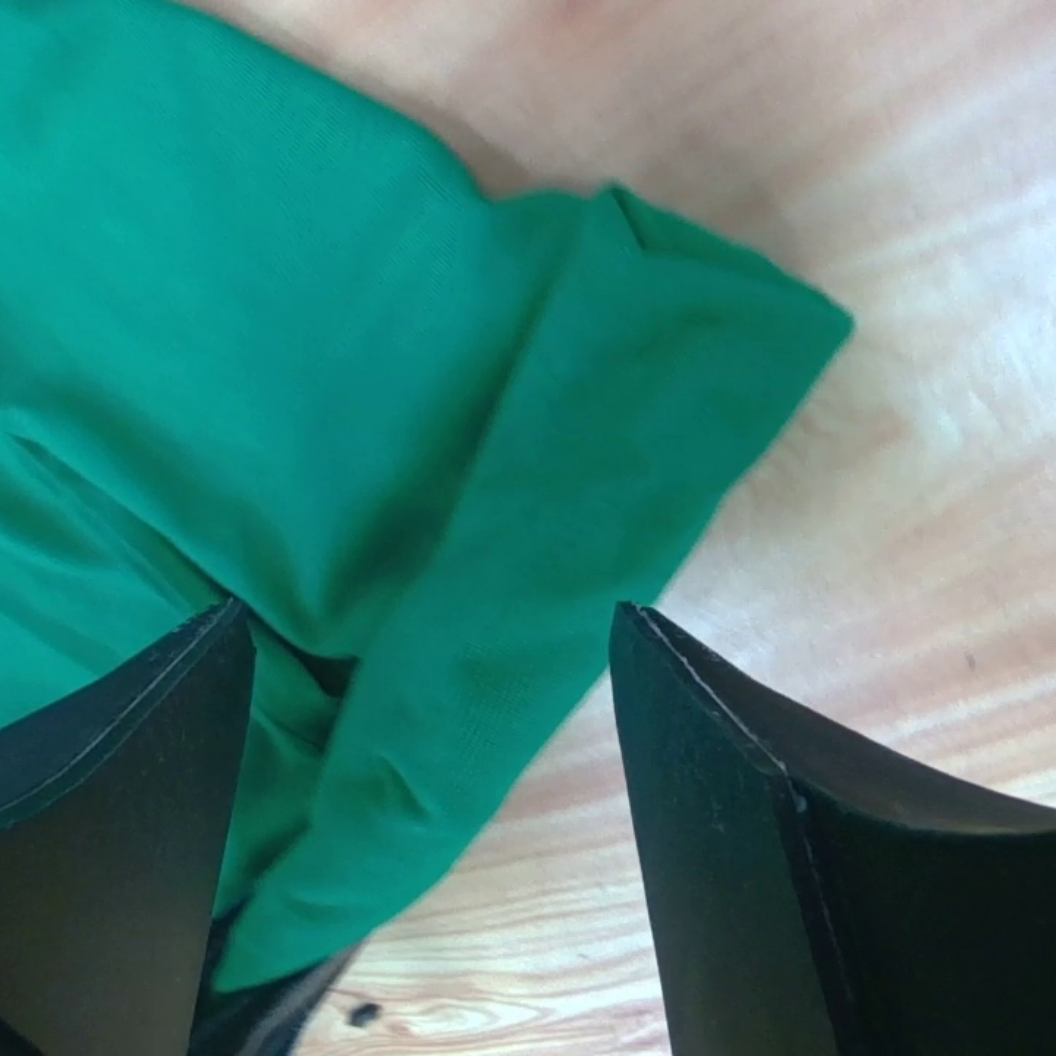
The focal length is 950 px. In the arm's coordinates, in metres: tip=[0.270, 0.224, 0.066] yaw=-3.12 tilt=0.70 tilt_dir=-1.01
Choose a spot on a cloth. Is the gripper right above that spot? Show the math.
Cloth: pixel (37, 324)
Going straight down, the gripper lands at: (517, 555)
Gap right in the picture ≈ -0.118 m
Gap up in the picture ≈ 0.043 m
Picture right, in the arm's axes = (cos(yaw), sin(yaw)) = (cos(-3.12), sin(-3.12)) = (-1.000, -0.022)
Picture up, in the arm's axes = (-sin(yaw), cos(yaw)) = (0.022, -1.000)
Move = gap right × picture right + gap up × picture up = -0.118 × (-1.000, -0.022) + 0.043 × (0.022, -1.000) = (0.119, -0.040) m
Goal = tip + move = (0.270, 0.224) + (0.119, -0.040) = (0.389, 0.184) m
Length of the move = √(0.119² + (-0.040)²) = 0.126 m
Lined up (within 0.02 m)? 0.126 ≥ 0.02, so no
